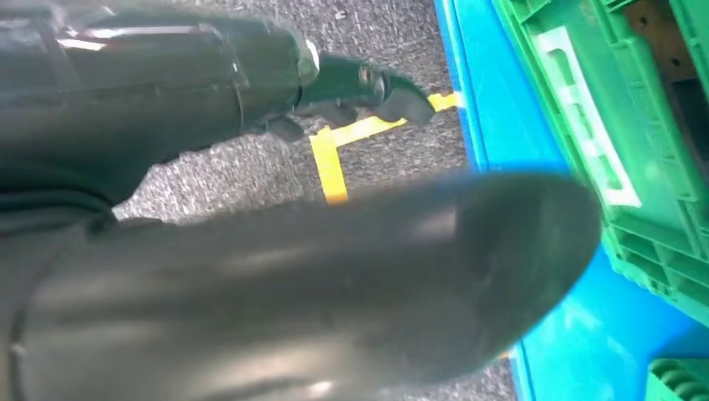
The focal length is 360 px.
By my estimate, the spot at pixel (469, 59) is 38 centimetres from the camera.
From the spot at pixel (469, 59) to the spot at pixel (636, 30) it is 19 centimetres.
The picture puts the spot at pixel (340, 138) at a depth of 65 centimetres.
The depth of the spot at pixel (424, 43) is 63 centimetres.
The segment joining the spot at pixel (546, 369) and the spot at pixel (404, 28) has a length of 57 centimetres.
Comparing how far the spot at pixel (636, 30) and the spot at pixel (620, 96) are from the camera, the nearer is the spot at pixel (636, 30).
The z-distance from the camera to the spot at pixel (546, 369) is 47 centimetres.
